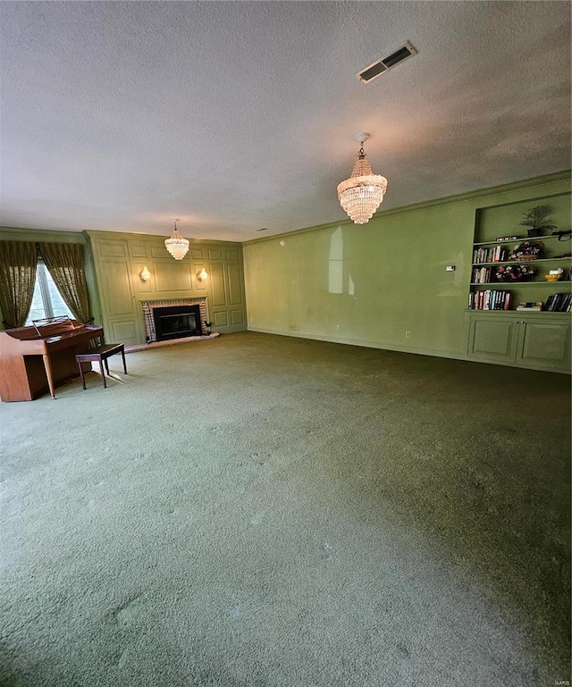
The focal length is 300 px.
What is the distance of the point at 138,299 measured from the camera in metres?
7.18

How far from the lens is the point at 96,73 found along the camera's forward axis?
1.83 m

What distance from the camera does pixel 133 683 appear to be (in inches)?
42.3

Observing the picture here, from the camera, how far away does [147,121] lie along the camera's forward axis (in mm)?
2365

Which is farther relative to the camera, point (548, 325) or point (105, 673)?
point (548, 325)

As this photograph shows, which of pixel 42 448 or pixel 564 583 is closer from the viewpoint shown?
pixel 564 583

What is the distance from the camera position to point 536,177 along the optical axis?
13.2 feet

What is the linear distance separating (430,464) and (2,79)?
12.7 feet

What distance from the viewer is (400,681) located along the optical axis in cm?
106

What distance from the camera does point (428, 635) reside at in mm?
1202

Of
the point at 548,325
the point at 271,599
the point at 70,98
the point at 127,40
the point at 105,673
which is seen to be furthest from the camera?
the point at 548,325

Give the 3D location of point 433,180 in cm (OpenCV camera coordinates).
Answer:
(197, -218, 398)

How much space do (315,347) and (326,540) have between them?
504 centimetres

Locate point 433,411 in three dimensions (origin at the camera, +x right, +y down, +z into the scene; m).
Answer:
(1.58, 0.73, 3.21)

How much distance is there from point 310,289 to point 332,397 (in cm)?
407

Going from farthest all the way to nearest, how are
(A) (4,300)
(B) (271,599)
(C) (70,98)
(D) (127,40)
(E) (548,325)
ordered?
1. (A) (4,300)
2. (E) (548,325)
3. (C) (70,98)
4. (D) (127,40)
5. (B) (271,599)

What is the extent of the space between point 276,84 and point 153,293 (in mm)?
6309

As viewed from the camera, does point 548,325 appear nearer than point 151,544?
No

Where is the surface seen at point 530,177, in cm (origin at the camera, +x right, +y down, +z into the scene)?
(329, -223, 402)

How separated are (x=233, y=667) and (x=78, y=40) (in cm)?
300

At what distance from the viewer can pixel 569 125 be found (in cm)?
263

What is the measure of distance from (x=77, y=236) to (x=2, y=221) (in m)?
1.30

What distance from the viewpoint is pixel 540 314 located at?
14.1ft
